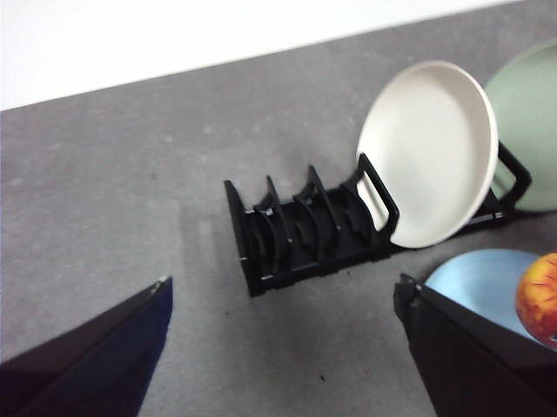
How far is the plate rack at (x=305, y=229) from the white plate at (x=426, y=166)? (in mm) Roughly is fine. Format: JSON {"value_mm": 161}
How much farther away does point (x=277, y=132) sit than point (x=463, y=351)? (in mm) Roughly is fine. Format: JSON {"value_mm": 550}
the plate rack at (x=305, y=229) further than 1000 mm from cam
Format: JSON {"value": false}
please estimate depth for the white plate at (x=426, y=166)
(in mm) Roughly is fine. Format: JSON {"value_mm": 445}
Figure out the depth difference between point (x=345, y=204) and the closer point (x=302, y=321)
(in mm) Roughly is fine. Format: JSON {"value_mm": 85}
